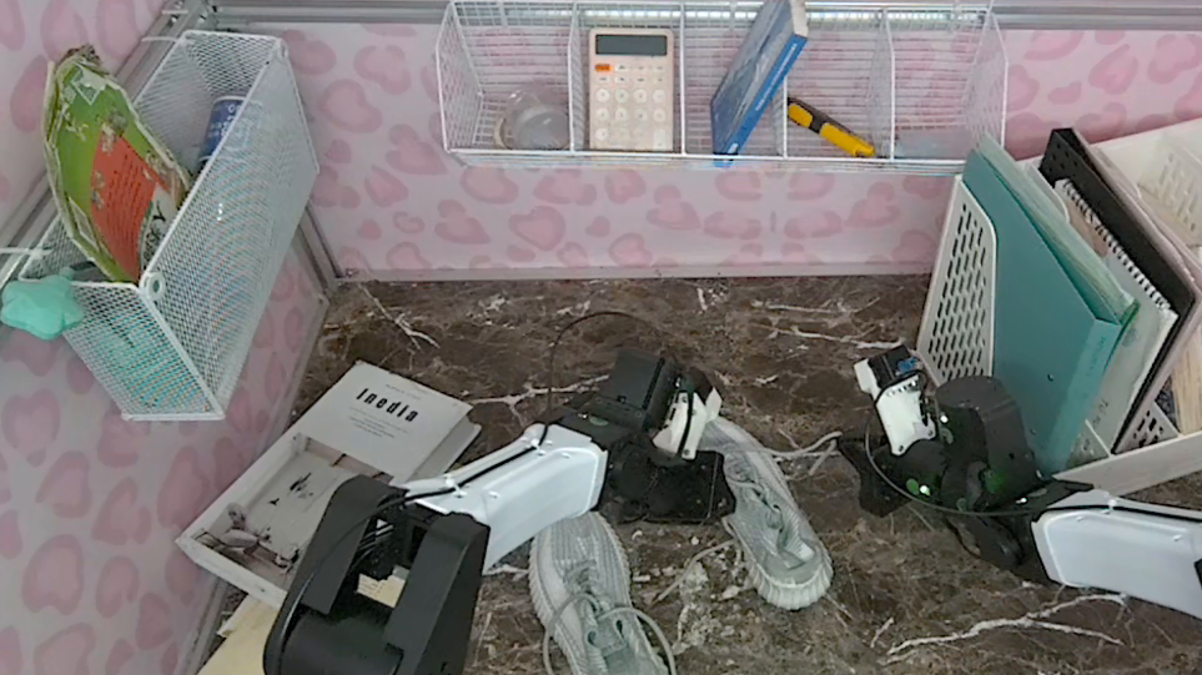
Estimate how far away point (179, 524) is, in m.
0.949
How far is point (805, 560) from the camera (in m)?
0.913
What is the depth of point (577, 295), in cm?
121.9
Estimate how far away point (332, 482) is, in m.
0.978
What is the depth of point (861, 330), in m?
1.169
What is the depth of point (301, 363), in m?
1.206
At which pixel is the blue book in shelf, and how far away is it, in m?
(769, 50), 0.893 m
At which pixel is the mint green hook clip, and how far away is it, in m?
(44, 307), 0.639 m
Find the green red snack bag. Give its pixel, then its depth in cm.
(114, 180), 76.6 cm
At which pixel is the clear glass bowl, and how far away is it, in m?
(536, 126), 0.946 m
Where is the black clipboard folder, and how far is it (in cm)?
(1069, 159), 91.0 cm
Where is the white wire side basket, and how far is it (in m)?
(177, 343), 0.745 m
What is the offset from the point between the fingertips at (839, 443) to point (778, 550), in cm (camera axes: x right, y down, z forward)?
-6.4, 10.0, -3.8
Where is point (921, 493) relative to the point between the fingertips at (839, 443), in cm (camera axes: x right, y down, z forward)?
5.9, 3.3, -11.6
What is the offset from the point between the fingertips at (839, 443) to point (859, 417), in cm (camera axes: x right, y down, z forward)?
4.0, -1.6, 14.2
